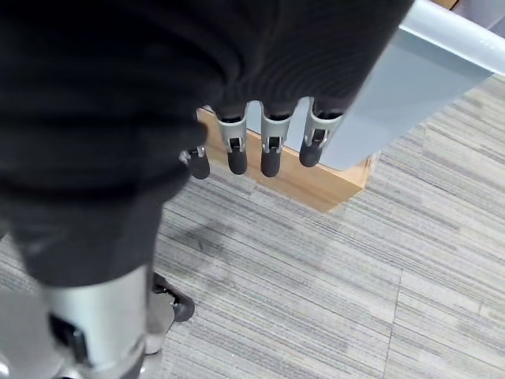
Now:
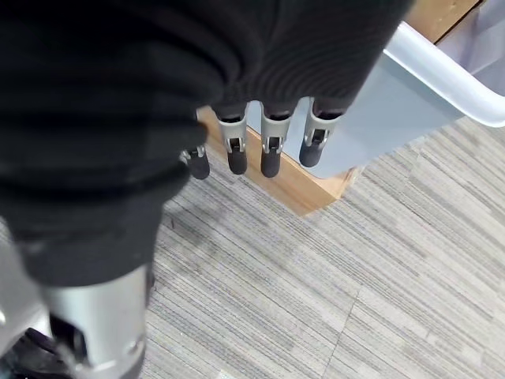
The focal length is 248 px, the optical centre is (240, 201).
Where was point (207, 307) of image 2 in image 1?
[252, 323]
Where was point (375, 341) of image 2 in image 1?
[428, 325]
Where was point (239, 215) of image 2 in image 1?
[263, 224]
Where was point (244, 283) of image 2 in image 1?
[283, 292]
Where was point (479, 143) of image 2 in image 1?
[482, 104]
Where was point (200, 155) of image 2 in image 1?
on the gripper
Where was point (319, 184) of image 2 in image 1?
[341, 176]
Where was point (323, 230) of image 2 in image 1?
[350, 223]
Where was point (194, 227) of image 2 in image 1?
[221, 244]
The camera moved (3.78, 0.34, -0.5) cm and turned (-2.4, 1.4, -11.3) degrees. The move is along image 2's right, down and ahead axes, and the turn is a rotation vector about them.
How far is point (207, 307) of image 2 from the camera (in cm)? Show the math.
Same point in image 1: (252, 323)
Lens distortion: small
Without the rotation = (252, 323) rotated by (2.4, -1.4, 11.3) degrees = (223, 310)
Parallax in x = 223 − 207 = 16 px
Pixels from centre = 223 − 240 = -17 px
Depth = (focal length × move right − pixels from centre × move ahead) ÷ parallax = (248 × 3.78 − (-17) × (-0.5)) ÷ 16 = (937.44 − 8.5) ÷ 16 = 928.94 ÷ 16 = 58.1 cm
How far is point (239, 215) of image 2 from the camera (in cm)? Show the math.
Same point in image 1: (263, 224)
Lens distortion: small
Without the rotation = (263, 224) rotated by (2.4, -1.4, 11.3) degrees = (253, 217)
Parallax in x = 253 − 239 = 14 px
Pixels from centre = 253 − 240 = 13 px
Depth = (focal length × move right − pixels from centre × move ahead) ÷ parallax = (248 × 3.78 − 13 × (-0.5)) ÷ 14 = (937.44 − (-6.5)) ÷ 14 = 943.94 ÷ 14 = 67.4 cm
